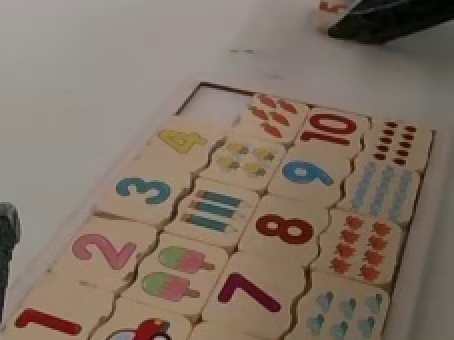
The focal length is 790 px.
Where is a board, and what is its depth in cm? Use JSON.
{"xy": [243, 273], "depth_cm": 27.6}
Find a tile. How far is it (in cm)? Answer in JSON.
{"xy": [333, 11], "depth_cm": 45.7}
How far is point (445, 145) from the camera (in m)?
0.354
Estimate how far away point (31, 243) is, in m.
0.286
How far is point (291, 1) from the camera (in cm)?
47.8
